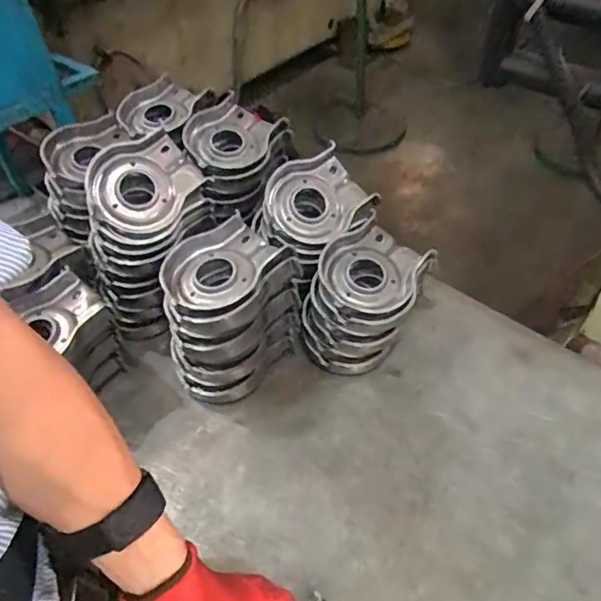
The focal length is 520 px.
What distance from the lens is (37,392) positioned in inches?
11.27

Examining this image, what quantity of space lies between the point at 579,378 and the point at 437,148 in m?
2.066

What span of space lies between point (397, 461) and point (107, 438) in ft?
1.009

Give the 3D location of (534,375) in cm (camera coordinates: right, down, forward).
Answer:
(26.4, 8.4, 58.2)

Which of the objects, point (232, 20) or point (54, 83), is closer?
point (54, 83)

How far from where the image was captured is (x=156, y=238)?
577mm

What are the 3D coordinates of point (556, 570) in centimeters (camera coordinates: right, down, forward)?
(22.2, 23.4, 44.7)

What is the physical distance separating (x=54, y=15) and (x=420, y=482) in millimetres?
2014

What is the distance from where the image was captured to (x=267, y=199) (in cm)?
58.4

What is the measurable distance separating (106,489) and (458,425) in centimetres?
36.7

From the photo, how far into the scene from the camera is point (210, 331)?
50.5 centimetres

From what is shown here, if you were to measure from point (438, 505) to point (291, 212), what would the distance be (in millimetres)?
345

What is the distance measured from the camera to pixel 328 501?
1.619 ft

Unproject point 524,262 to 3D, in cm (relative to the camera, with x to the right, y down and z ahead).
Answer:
(67.3, -11.4, 155.1)

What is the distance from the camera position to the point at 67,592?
1.033ft

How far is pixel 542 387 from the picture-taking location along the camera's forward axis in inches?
22.51

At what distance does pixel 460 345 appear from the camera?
0.612m

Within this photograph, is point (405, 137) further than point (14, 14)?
Yes

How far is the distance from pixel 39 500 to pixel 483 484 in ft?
1.280

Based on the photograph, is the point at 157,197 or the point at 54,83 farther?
the point at 54,83

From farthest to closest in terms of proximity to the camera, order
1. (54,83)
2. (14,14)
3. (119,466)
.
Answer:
(54,83), (14,14), (119,466)

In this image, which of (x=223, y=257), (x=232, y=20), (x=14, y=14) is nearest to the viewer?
(x=223, y=257)

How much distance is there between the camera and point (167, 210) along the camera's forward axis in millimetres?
590
